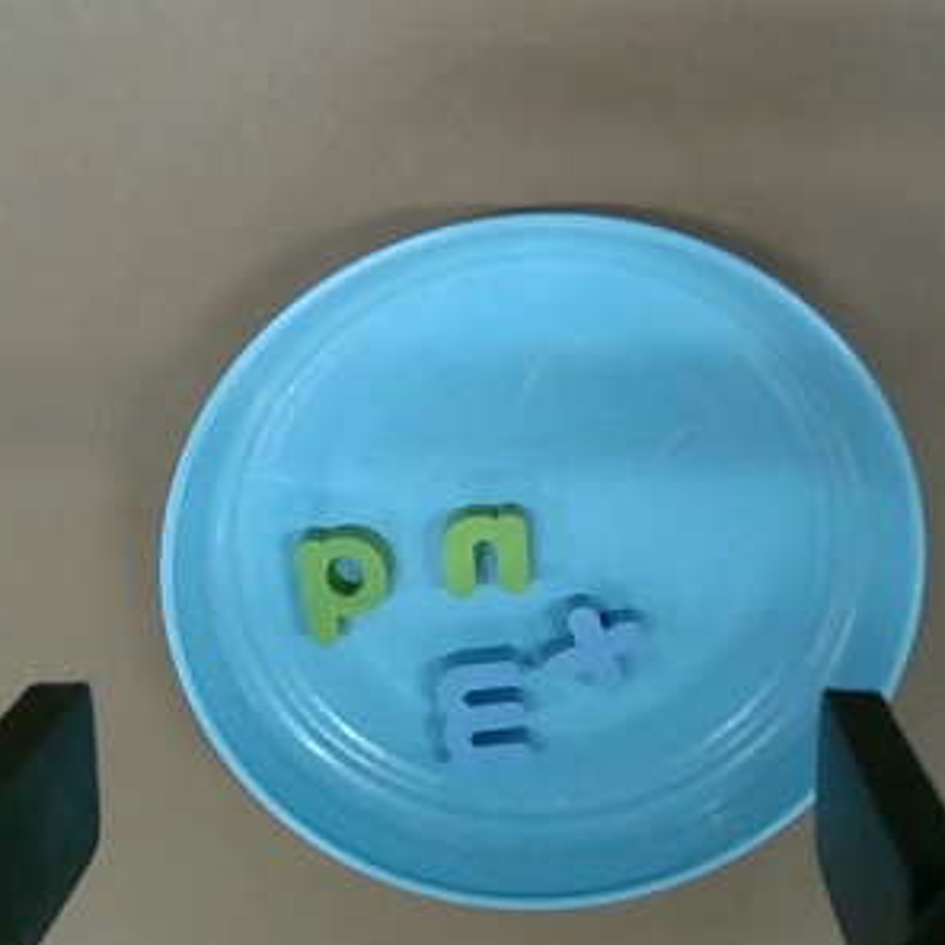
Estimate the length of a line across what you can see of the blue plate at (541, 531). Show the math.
Actual size ~ 19.9 cm
Edge pixels: (326, 848), (751, 270)
Size in the image = sqrt((751 - 326)**2 + (848 - 270)**2) = 717 px
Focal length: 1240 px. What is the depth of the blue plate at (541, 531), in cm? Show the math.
Depth = focal length * actual size / size in the image = 1240 * 19.9 / 717 = 34.4 cm
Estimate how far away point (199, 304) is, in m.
0.330
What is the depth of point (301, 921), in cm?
37.8
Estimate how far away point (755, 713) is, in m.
0.356
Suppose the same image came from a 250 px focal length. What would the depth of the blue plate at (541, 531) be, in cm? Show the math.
Depth = focal length * actual size / size in the image = 250 * 19.9 / 717 = 6.9 cm
